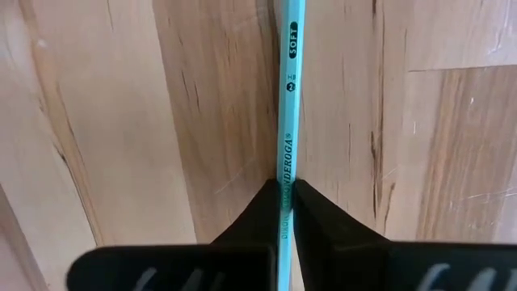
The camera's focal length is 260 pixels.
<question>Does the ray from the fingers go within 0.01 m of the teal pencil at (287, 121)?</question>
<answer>no</answer>
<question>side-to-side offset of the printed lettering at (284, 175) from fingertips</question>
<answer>0.002 m left</answer>
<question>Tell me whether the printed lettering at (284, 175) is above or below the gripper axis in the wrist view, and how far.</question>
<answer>0.008 m up</answer>
